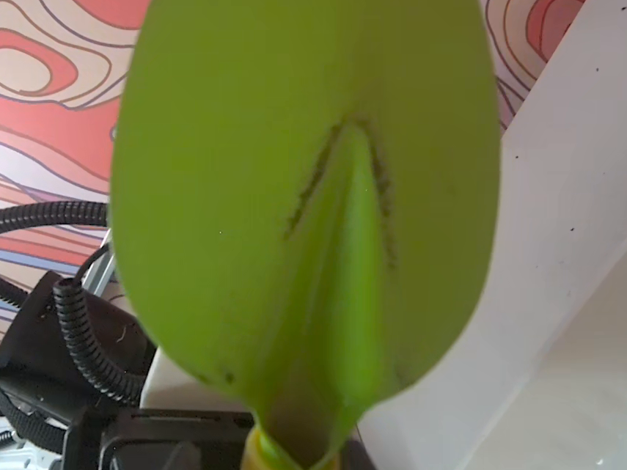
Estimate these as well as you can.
> So how far away from us is pixel column 615, row 294 in this picture, in cm? Round it.
around 32 centimeters
> In terms of distance from the camera, does pixel column 333, row 441 exceed pixel column 15, row 7? Return a boolean.
false
> Please report the distance between the lens and pixel column 562, row 217. Answer in cm. Round it.
around 48 centimeters
